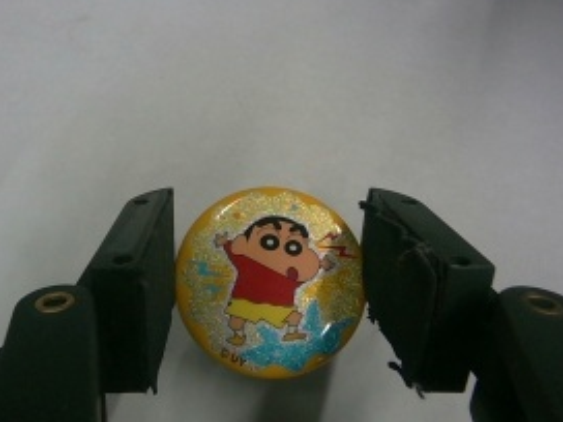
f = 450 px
Query: In terms of depth, which comes first from the camera: the spot at <81, 251> or the spot at <145, 303>?
Result: The spot at <145, 303>.
Query: Estimate how far from the lens the spot at <123, 36> is. Answer in cm.
Result: Approx. 16.2 cm.
Query: I'm checking: the round yellow badge at <270, 280> further than 20 cm from the camera?
Result: Nope.
Query: What is the depth value of the spot at <174, 164>, in cm?
Result: Approx. 14.1 cm.
Query: quick q: the spot at <50, 106> farther from cam than the spot at <367, 367>?
Result: Yep.
Query: Compute the depth of the spot at <236, 199> in camera coordinates. Answer in cm.
Result: Approx. 9.5 cm.
